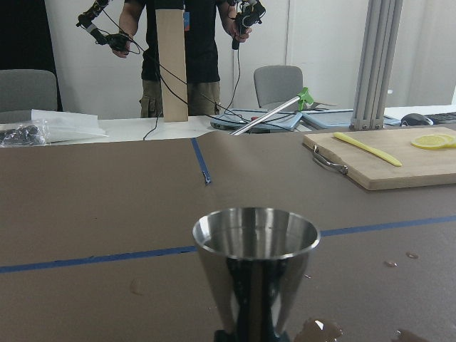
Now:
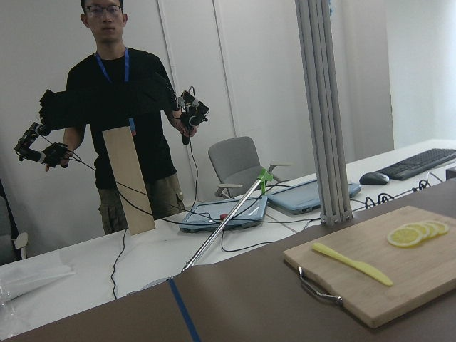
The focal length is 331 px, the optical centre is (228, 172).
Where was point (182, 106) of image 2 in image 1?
[239, 2]
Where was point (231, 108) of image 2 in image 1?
[288, 35]
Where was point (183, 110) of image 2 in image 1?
[239, 10]
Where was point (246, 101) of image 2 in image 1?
[306, 31]
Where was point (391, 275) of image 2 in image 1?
[403, 161]
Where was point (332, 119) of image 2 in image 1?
[390, 14]
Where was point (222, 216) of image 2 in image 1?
[253, 118]
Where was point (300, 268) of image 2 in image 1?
[316, 146]
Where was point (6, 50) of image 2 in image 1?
out of view
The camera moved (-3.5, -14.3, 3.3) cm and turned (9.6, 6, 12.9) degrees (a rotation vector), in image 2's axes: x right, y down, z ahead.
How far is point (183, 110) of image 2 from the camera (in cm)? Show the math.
In image 1: (239, 10)
Lens distortion: small
With the camera's turn undone = (239, 10) rotated by (-9.6, -6, -12.9) degrees = (176, 78)
Shift in y = 78 - 110 = -32 px
Pixels from centre = 78 - 172 = -94 px
Depth = (focal length · move down - pixels from centre · move ahead) / shift = (331 · (-14.3) - (-94) · 3.3) / (-32) = (-4733.3 - (-310.2)) / (-32) = -4423.1 / (-32) = 138.2 cm
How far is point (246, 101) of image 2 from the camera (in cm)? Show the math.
In image 1: (306, 31)
Lens distortion: small
With the camera's turn undone = (306, 31) rotated by (-9.6, -6, -12.9) degrees = (242, 85)
Shift in y = 85 - 101 = -16 px
Pixels from centre = 85 - 172 = -87 px
Depth = (focal length · move down - pixels from centre · move ahead) / shift = (331 · (-14.3) - (-87) · 3.3) / (-16) = (-4733.3 - (-287.1)) / (-16) = -4446.2 / (-16) = 277.9 cm
